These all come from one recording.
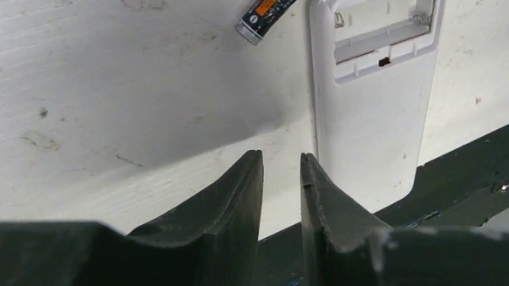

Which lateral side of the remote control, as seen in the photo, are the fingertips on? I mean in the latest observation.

Left

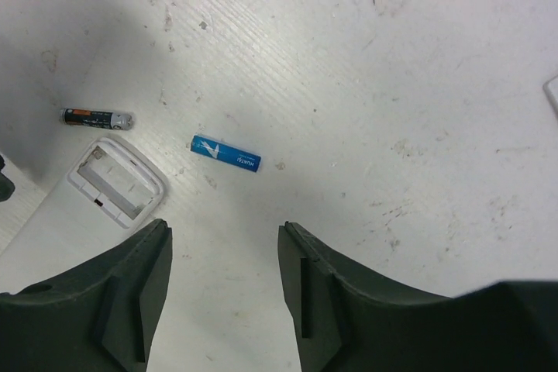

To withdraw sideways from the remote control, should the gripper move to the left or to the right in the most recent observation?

Right

